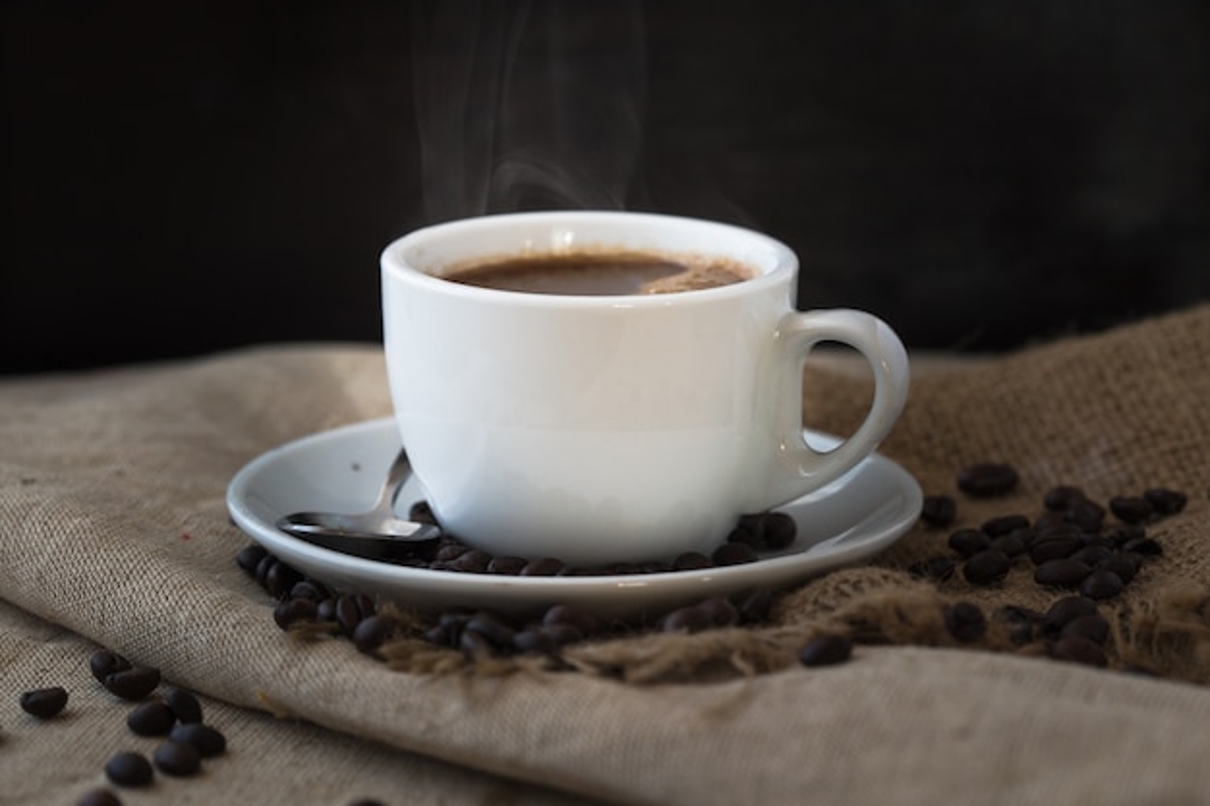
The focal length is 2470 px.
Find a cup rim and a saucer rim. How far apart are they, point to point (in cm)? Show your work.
Cup rim: pixel (586, 219), depth ≈ 59.2 cm
Saucer rim: pixel (569, 586), depth ≈ 49.4 cm
Offset in the image plane ≈ 8.1 cm
Depth offset = 59.2 - 49.4 = 9.8 cm
Total distance = sqrt(offset in the image plane^2 + depth offset^2) = sqrt(8.1^2 + 9.8^2) = 12.7 cm
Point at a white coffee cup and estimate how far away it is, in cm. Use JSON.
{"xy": [613, 389], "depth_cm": 51.6}
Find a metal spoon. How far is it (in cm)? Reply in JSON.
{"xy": [366, 524], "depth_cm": 55.6}
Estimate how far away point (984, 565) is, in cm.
54.6
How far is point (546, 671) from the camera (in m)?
0.482
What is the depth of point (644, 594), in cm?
49.7
